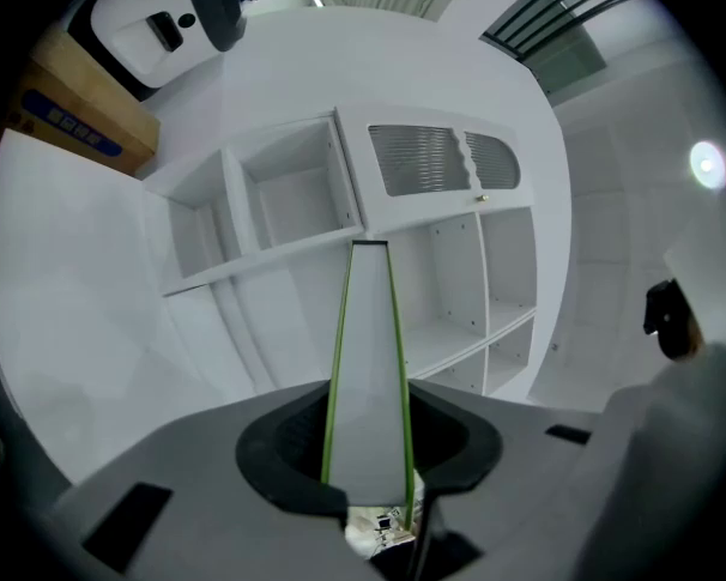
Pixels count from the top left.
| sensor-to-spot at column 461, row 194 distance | 40.0 centimetres |
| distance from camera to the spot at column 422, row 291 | 69.9 centimetres |
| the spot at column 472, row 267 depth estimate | 50.8 centimetres |
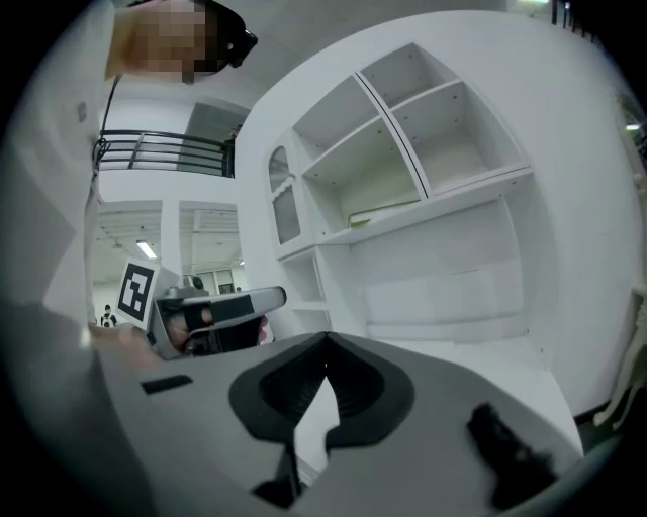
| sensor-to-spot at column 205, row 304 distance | 11.7 centimetres |
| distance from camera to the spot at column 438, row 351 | 44.0 centimetres |
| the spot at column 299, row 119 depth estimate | 61.6 centimetres |
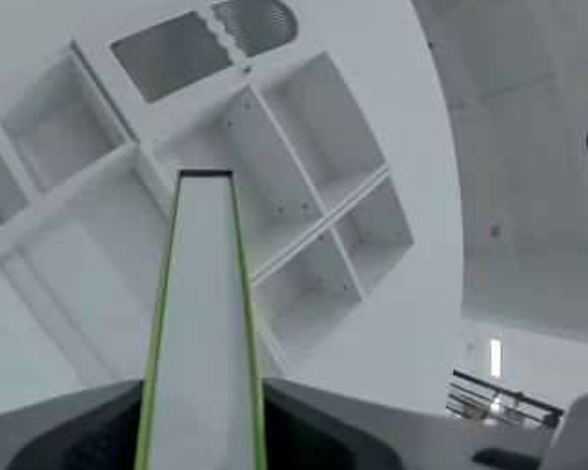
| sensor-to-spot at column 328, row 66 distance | 84.1 centimetres |
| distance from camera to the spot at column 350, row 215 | 116.4 centimetres |
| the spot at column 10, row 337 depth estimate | 36.5 centimetres |
